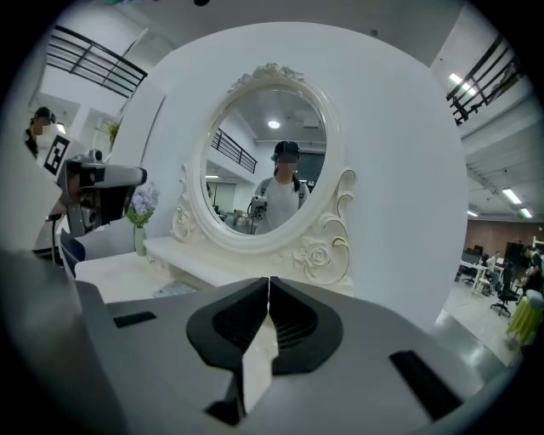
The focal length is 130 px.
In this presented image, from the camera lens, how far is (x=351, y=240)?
11.82 inches

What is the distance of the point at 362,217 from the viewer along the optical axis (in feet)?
0.96

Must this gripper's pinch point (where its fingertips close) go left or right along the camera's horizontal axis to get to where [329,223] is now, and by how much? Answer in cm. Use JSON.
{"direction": "right", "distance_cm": 14.8}

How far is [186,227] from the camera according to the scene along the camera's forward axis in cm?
44.9

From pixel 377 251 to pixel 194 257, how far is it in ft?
1.81

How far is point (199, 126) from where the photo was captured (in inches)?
17.62

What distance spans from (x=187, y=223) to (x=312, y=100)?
62.6cm

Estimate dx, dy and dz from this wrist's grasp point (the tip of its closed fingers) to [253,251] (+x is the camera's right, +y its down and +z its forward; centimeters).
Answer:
(-5.0, 5.0, 25.5)

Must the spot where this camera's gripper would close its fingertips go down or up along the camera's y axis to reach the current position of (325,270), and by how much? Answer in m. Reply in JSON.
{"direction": "down", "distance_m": 0.091}

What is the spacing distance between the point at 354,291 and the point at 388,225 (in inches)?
8.10

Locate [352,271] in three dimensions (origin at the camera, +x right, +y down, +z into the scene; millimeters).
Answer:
(212, 148, 300)

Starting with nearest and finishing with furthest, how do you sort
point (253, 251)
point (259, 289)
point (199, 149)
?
point (259, 289)
point (253, 251)
point (199, 149)

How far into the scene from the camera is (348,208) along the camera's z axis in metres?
0.30

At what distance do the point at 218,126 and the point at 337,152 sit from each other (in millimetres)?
480

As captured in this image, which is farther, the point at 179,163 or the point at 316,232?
the point at 179,163

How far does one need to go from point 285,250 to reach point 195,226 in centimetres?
34.8

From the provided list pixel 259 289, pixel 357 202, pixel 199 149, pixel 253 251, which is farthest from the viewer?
pixel 199 149

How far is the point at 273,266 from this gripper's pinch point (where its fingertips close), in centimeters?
27.2

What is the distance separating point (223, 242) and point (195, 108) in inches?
26.29

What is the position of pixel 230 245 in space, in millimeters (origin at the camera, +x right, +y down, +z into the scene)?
(-132, 90, 384)

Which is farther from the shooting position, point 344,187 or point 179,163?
point 179,163

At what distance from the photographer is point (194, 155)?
441mm

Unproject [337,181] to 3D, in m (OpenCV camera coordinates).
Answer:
(0.160, -0.088, 0.298)

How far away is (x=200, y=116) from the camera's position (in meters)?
0.45

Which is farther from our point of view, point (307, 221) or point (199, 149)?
point (199, 149)

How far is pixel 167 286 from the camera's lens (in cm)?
30.8

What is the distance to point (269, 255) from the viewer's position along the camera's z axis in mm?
361
